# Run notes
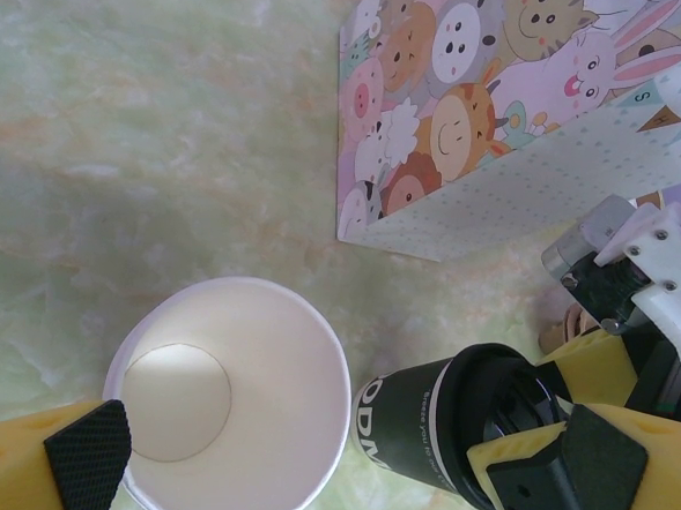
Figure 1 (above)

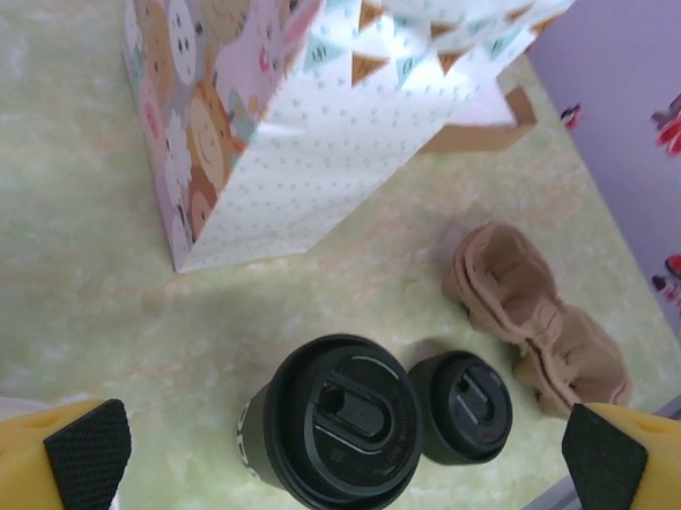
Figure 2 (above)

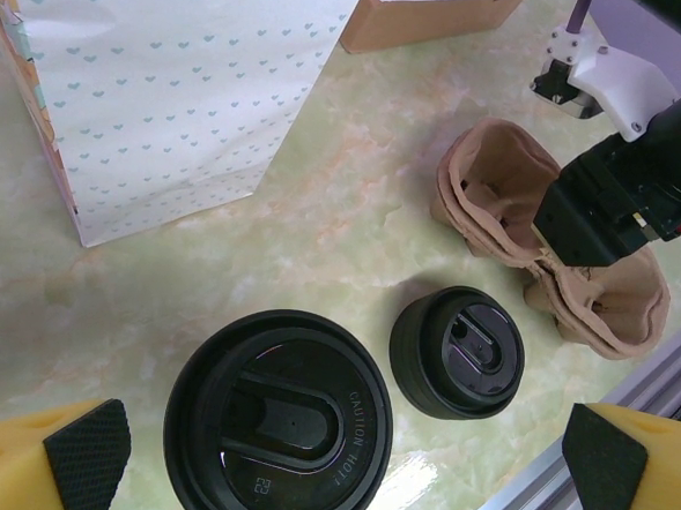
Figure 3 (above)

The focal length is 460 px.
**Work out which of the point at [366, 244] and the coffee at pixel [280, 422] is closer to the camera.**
the coffee at pixel [280, 422]

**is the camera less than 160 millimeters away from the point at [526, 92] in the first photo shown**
no

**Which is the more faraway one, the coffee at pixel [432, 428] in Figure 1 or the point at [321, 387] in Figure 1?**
the coffee at pixel [432, 428] in Figure 1

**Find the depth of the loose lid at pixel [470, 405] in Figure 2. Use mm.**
approximately 356 millimeters

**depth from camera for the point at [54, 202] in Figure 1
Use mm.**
approximately 255 millimeters

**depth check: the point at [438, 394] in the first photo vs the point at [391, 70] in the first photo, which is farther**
the point at [391, 70] in the first photo

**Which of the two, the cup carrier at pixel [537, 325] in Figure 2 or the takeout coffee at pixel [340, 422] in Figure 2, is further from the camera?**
the cup carrier

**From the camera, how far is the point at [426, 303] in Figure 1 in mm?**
approximately 390 millimeters

